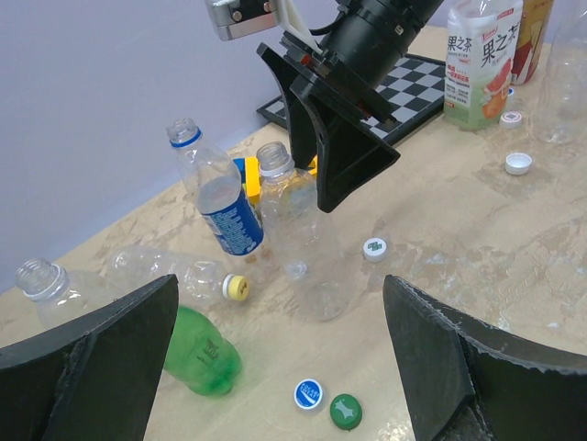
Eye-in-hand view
Estimate the straight-line distance from the gripper tips to the green cap. Measure in cm.
24.5
